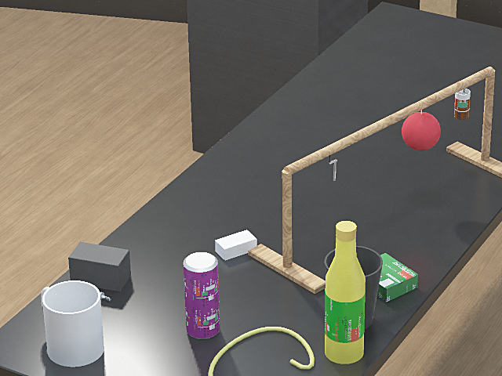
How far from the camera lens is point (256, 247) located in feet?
9.323

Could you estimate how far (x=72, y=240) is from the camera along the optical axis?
410.7 cm

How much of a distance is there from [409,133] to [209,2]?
1.420 m

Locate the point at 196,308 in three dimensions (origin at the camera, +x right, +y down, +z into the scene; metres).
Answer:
(-0.084, 0.186, 2.609)

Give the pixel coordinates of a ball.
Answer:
(420, 131)

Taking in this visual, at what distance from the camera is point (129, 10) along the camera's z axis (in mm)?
5148

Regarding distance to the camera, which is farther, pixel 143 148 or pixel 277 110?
pixel 143 148

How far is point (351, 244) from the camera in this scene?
249.1 centimetres

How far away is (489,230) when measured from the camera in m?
2.925

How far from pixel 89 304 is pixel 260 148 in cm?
64.4

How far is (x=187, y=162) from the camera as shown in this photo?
173.82 inches

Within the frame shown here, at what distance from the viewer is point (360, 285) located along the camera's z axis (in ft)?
8.268

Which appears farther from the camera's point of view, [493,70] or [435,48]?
[435,48]

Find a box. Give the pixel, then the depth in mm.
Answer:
(100,265), 2742 mm

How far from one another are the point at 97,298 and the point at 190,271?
150mm

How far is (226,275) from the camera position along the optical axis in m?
2.795

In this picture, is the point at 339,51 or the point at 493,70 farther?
the point at 339,51

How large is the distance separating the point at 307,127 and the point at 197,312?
0.703m

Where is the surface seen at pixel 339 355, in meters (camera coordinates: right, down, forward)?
(0.134, 0.255, 2.578)
